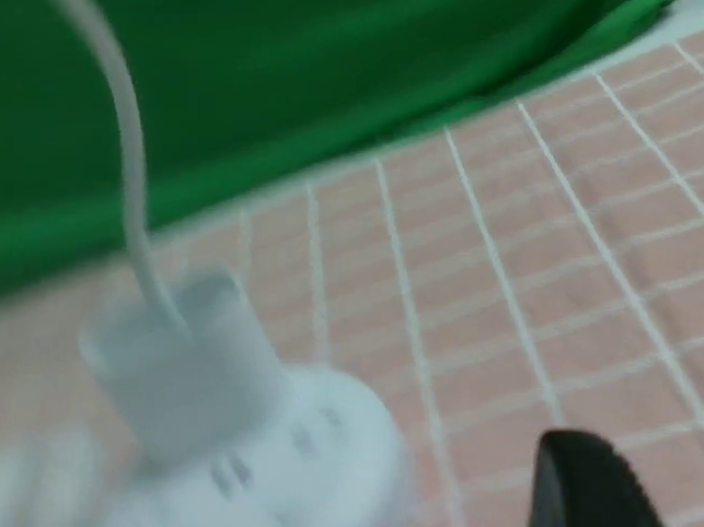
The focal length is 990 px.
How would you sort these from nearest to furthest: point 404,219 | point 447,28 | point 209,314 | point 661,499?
1. point 661,499
2. point 209,314
3. point 404,219
4. point 447,28

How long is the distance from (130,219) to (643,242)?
23.3cm

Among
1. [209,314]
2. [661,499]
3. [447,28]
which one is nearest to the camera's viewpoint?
[661,499]

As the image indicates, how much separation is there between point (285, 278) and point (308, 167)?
13.6 cm

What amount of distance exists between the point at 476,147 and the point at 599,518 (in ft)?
1.720

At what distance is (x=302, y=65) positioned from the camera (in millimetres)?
660

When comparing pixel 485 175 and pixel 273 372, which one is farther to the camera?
pixel 485 175

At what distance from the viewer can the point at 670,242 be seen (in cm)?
45.6

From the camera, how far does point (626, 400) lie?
386 mm

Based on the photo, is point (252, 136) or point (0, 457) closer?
point (0, 457)

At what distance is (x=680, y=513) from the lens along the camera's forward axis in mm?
336

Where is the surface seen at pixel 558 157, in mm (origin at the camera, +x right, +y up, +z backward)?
(114, 59, -555)

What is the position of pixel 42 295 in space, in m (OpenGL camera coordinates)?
(-0.212, -0.022, -0.673)

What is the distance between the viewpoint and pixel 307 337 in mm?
506

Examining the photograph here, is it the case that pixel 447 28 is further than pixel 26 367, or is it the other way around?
pixel 447 28

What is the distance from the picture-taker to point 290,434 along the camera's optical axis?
0.400 metres

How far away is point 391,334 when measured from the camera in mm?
481

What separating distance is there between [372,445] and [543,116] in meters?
0.297

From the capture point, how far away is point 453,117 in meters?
0.652

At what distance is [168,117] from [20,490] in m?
0.297

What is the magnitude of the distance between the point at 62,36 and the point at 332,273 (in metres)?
0.238

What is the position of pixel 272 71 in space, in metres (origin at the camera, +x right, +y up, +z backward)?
(-0.054, 0.129, -0.661)

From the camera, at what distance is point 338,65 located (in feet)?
2.170
